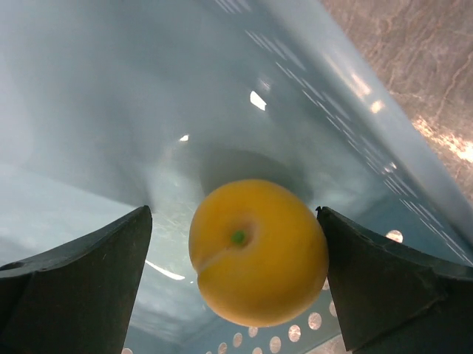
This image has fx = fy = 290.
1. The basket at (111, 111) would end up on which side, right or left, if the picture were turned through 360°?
left
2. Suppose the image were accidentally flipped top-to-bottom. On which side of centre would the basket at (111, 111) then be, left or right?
left
